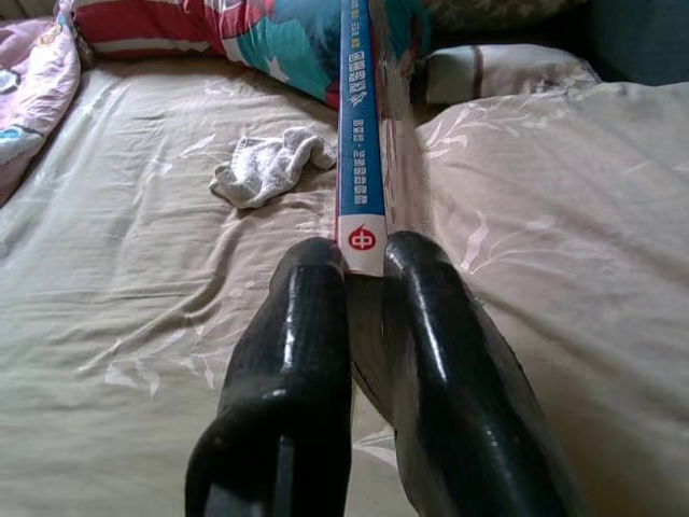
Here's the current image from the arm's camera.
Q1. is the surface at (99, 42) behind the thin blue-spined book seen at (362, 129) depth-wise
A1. Yes

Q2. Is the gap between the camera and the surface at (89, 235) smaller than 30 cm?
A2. No

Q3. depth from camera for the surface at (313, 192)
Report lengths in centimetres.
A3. 63.0 cm

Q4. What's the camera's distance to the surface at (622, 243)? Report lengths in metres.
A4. 0.347 m

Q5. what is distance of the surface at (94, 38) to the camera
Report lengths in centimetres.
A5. 96.3 cm

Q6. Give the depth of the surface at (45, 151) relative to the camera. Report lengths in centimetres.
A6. 76.4 cm

